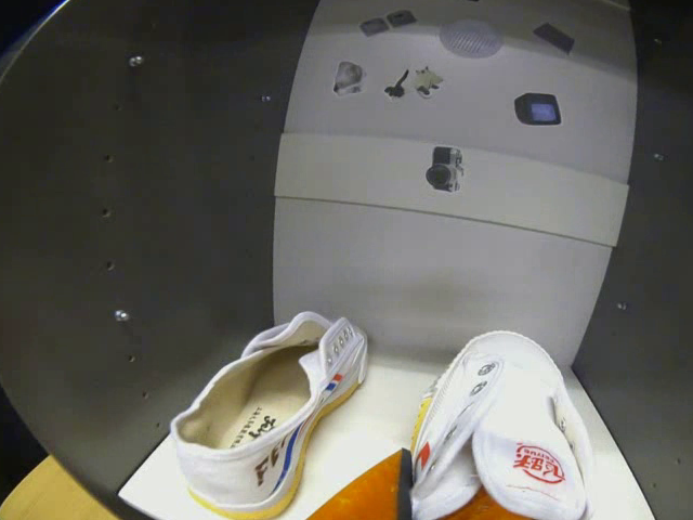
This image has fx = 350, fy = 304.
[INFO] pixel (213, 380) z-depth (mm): 183
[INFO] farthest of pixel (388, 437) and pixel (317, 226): pixel (317, 226)
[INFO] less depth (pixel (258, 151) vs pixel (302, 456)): pixel (302, 456)
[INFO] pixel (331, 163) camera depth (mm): 325
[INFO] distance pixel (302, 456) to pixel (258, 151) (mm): 275
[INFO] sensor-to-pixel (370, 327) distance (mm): 356
